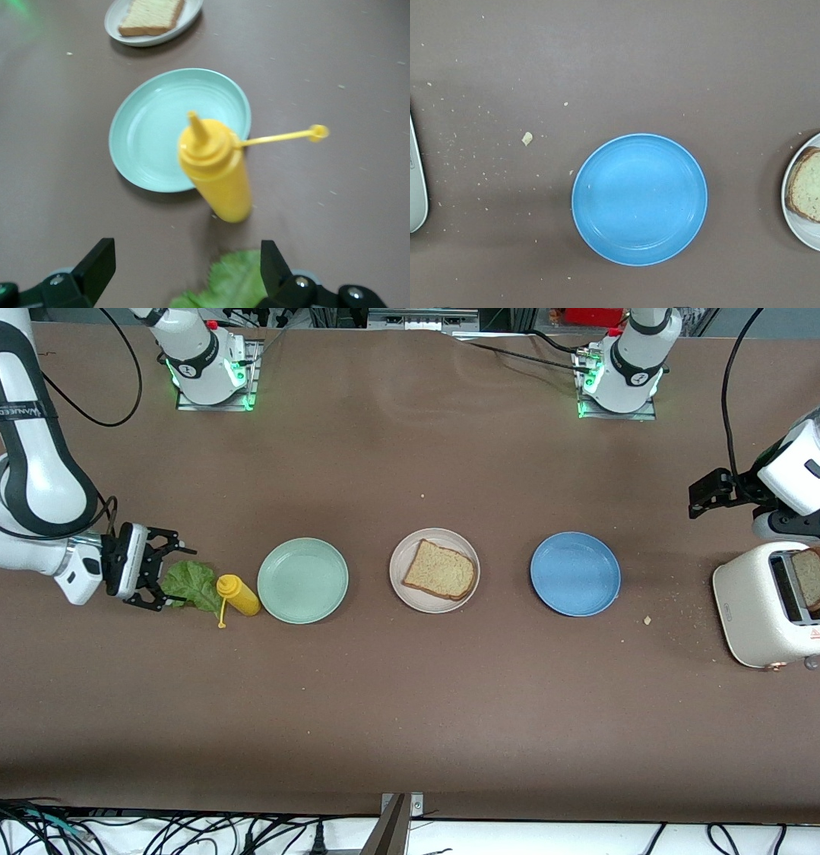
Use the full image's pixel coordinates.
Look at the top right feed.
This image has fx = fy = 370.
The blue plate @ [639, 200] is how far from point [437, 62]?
353mm.
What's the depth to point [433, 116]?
523mm.
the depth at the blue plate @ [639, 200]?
564mm.
